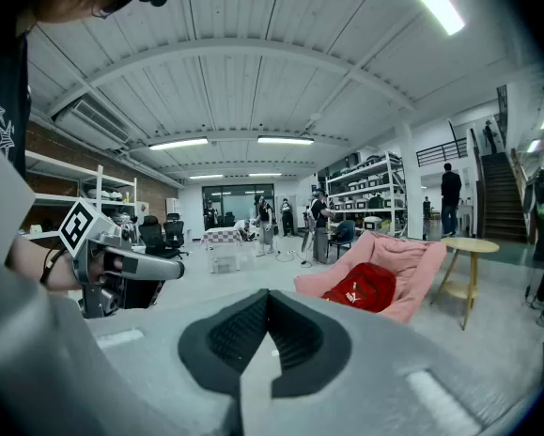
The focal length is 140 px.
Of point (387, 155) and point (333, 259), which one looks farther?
point (333, 259)

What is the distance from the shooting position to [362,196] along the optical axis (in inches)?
124.96

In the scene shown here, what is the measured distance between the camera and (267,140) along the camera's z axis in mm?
2736

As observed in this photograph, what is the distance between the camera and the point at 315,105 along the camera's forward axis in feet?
7.110

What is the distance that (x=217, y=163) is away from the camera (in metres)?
4.502

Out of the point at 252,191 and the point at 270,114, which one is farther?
the point at 252,191

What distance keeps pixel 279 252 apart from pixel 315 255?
43.43 inches

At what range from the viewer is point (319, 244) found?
2730mm

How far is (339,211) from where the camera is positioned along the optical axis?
3.688 metres

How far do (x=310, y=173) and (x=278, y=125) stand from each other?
2883mm

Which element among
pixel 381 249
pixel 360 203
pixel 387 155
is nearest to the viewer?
pixel 381 249

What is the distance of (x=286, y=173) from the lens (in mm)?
5222

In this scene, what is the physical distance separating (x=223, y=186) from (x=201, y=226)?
1.700m

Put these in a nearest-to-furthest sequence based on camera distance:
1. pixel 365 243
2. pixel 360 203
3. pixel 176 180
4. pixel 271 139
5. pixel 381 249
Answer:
pixel 381 249
pixel 365 243
pixel 271 139
pixel 360 203
pixel 176 180

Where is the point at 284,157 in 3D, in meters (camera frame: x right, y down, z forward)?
(0.421, -2.042, 4.572)

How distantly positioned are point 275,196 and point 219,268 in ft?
11.260

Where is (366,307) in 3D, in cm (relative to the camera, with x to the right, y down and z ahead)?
(52.6, 48.7, 61.9)

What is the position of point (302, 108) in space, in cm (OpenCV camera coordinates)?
(57.5, -203.6, 225.3)

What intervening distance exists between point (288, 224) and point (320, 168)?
7.992 feet

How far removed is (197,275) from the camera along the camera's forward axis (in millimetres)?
2385

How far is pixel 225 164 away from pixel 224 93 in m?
2.977

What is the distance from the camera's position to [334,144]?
3.396 m

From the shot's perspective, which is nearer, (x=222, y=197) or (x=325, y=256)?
(x=325, y=256)
